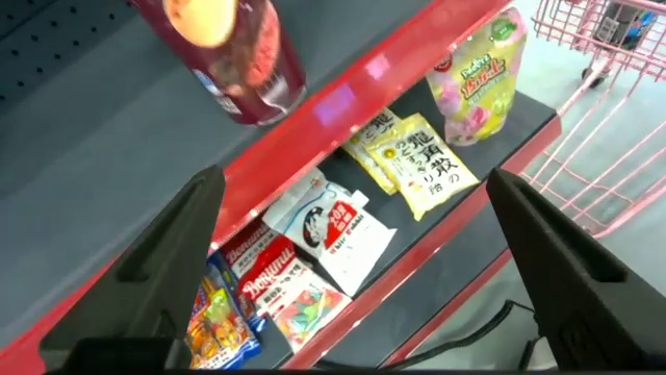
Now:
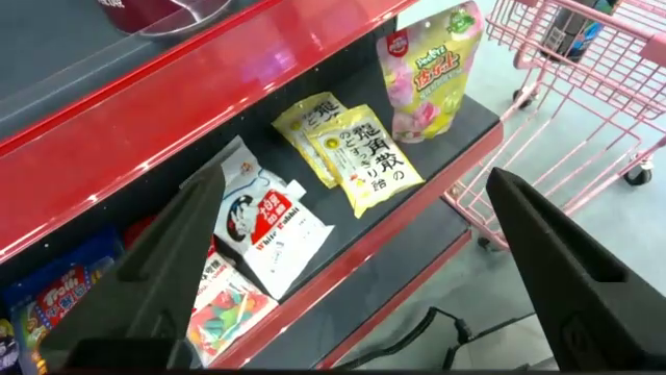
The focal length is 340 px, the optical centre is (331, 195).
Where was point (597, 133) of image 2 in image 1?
out of view
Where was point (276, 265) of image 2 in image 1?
[347, 266]
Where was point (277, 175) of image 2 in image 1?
[342, 187]
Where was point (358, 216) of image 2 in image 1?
[418, 218]
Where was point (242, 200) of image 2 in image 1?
[314, 211]
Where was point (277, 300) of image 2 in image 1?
[350, 297]
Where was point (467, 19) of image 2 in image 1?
[509, 25]
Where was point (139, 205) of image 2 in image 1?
hidden
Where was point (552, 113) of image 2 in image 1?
[628, 88]
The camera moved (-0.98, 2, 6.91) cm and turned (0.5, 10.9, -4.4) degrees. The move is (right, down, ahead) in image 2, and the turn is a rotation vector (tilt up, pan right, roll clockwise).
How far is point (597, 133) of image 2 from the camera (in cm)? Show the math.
Same point in image 1: out of view, so can't triangulate
Estimated depth ≈ 113.3 cm
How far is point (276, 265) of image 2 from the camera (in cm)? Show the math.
Same point in image 1: (347, 266)
Lens distortion: small
Without the rotation = (347, 266) rotated by (-0.5, -10.9, 4.4) degrees = (276, 268)
Shift in y = 268 − 265 = 3 px, too small to triangulate
Estimated depth ≈ 50.9 cm
